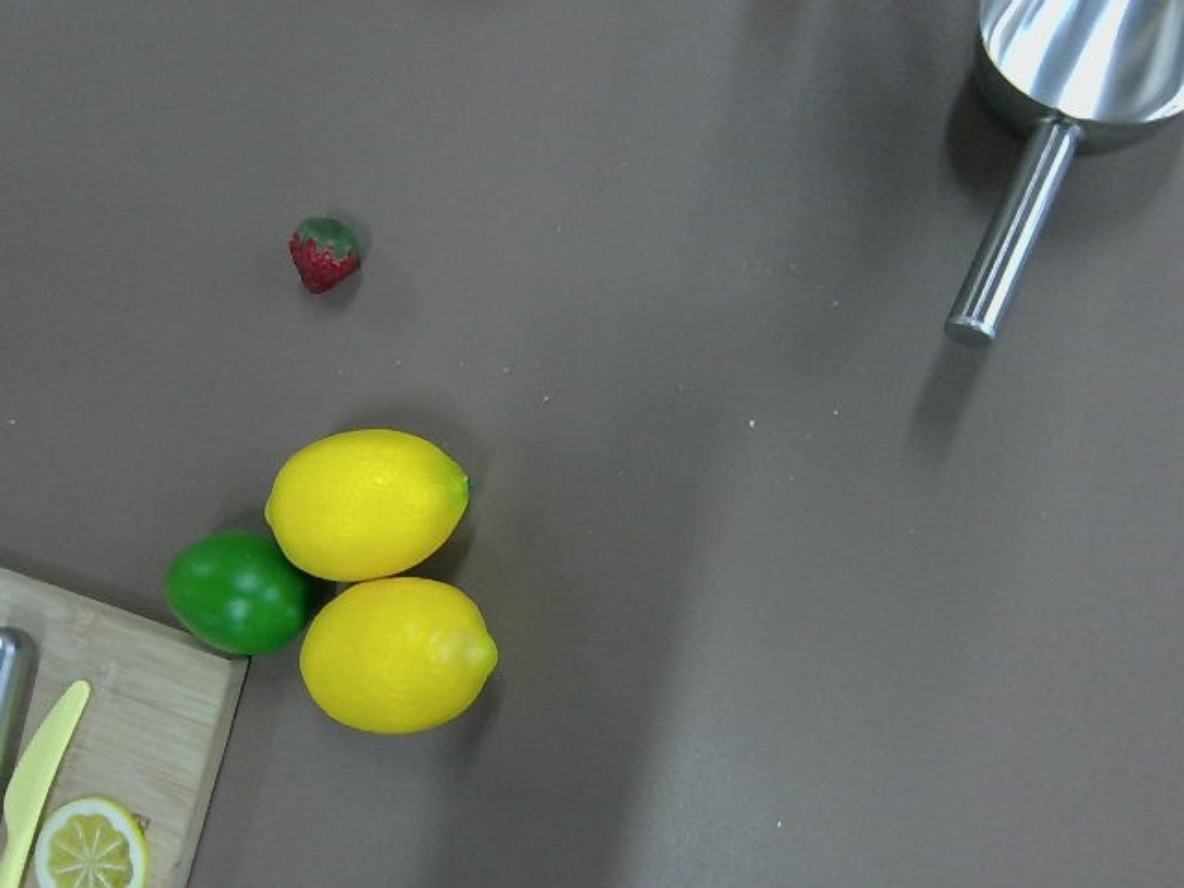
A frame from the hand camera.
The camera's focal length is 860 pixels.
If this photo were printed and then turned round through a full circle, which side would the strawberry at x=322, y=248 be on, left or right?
Left.

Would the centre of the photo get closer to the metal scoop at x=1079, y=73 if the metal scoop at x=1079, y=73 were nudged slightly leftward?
Yes.

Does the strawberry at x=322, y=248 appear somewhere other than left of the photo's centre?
No.

